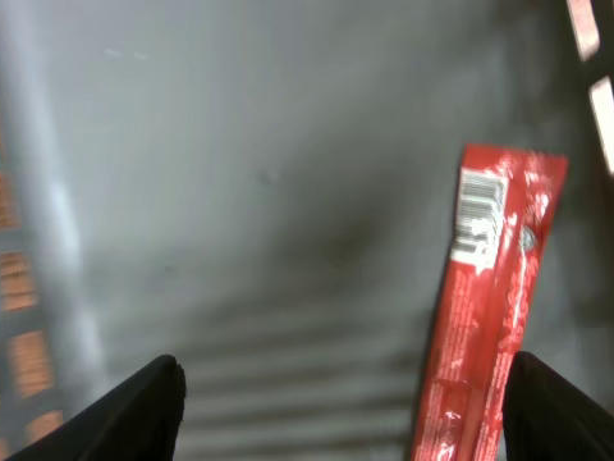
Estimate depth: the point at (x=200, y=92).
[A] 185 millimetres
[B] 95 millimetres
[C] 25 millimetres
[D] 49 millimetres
[A] 185 millimetres
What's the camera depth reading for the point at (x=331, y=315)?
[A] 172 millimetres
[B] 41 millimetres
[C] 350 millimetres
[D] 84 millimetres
[A] 172 millimetres
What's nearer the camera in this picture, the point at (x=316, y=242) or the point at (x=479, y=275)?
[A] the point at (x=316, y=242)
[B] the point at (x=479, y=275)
[B] the point at (x=479, y=275)
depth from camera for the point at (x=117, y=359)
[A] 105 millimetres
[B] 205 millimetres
[B] 205 millimetres
